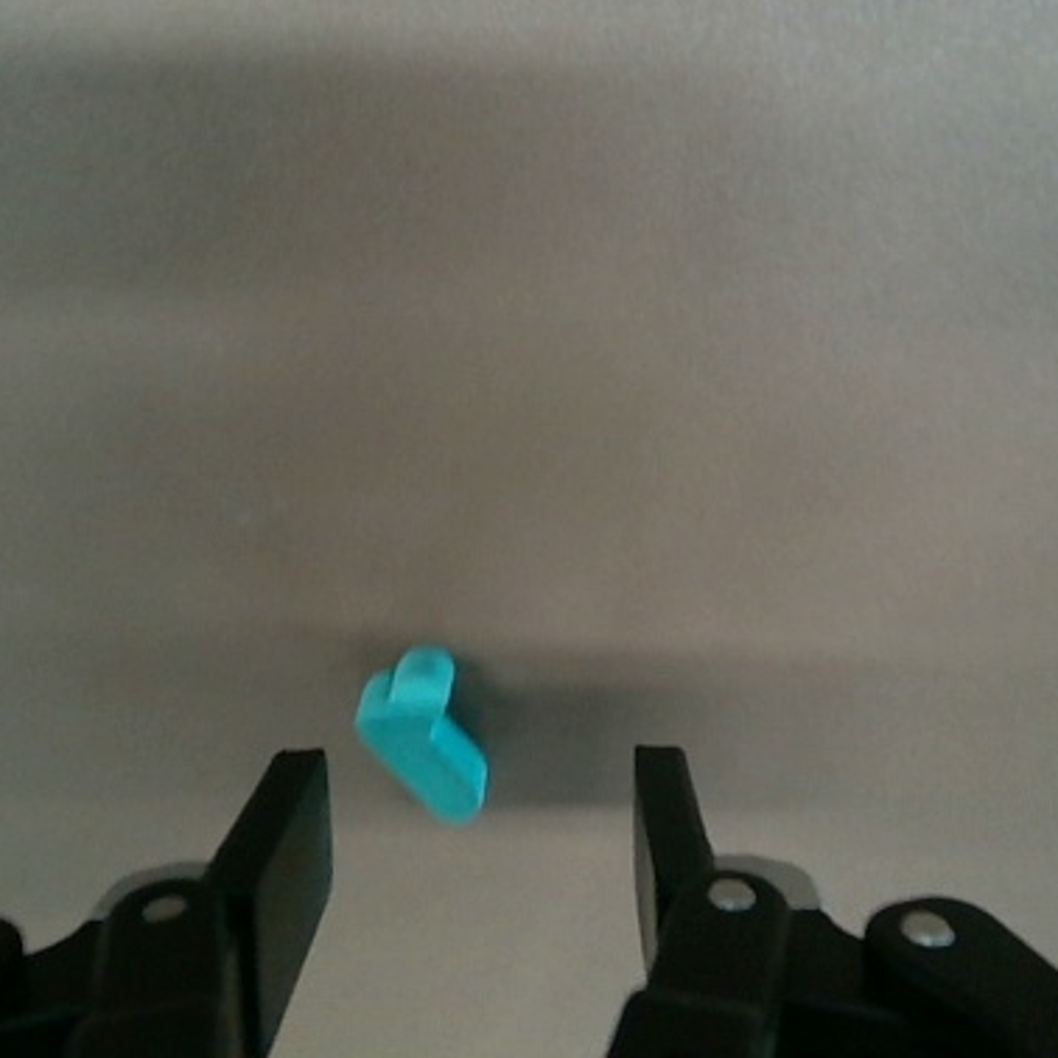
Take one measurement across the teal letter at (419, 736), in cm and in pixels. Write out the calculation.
True span ≈ 2.7 cm
Edges: (395, 663), (447, 820)
Apparent span = √((447 - 395)² + (820 - 663)²) = 165 px
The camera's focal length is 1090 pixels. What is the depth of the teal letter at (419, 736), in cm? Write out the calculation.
Depth = focal length × true span / apparent span = 1090 × 2.7 / 165 = 17.8 cm
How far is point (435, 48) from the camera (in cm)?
14.0
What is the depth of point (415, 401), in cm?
15.5
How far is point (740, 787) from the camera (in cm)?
17.6
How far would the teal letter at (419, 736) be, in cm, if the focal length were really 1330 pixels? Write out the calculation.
Depth = focal length × true span / apparent span = 1330 × 2.7 / 165 = 21.8 cm
